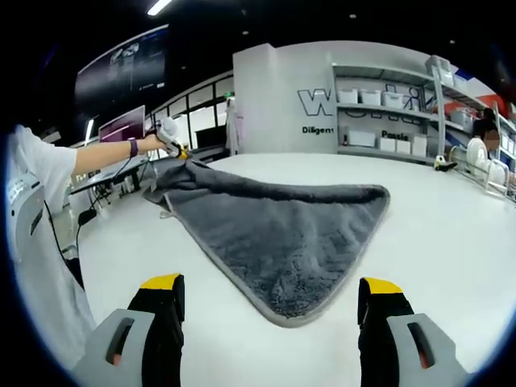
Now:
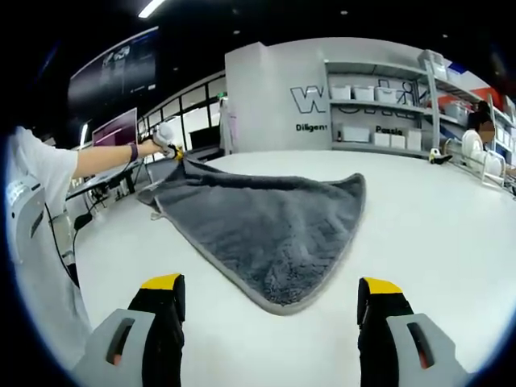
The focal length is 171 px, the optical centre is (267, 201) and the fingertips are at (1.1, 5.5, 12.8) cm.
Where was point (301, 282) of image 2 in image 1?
[308, 295]
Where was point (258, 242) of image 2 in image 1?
[268, 249]
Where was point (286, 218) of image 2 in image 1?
[298, 227]
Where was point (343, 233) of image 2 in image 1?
[355, 245]
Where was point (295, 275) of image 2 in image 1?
[303, 287]
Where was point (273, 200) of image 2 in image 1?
[286, 205]
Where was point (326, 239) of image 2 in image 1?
[337, 250]
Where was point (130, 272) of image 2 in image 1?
[136, 272]
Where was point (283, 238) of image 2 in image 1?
[294, 247]
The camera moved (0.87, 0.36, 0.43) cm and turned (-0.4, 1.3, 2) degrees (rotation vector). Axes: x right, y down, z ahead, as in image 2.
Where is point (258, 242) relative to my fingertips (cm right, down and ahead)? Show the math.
Same point in image 1: (268, 249)
Lens distortion: small
Corrected for the turn = (268, 249) rotated by (0.4, -1.3, -2) degrees = (266, 248)
Shift in x = 266 - 258 = 8 px, too small to triangulate
Estimated depth ~ 21.9 cm
Right of the camera ~ -1.2 cm
Down from the camera ~ 5.4 cm
From the fingertips = (right, down, depth) - fingertips = (-1.2, 5.4, 21.9) - (1.1, 5.5, 12.8) = (-2.3, -0.1, 9.1) cm
Between the fingers? no
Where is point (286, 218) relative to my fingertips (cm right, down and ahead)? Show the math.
Same point in image 1: (298, 227)
Lens distortion: small
Corrected for the turn = (298, 227) rotated by (0.4, -1.3, -2) degrees = (295, 225)
Shift in x = 295 - 286 = 9 px, too small to triangulate
Estimated depth ~ 26.2 cm
Right of the camera ~ 3.0 cm
Down from the camera ~ 2.8 cm
From the fingertips = (right, down, depth) - fingertips = (3.0, 2.8, 26.2) - (1.1, 5.5, 12.8) = (1.9, -2.7, 13.4) cm
Between the fingers? no
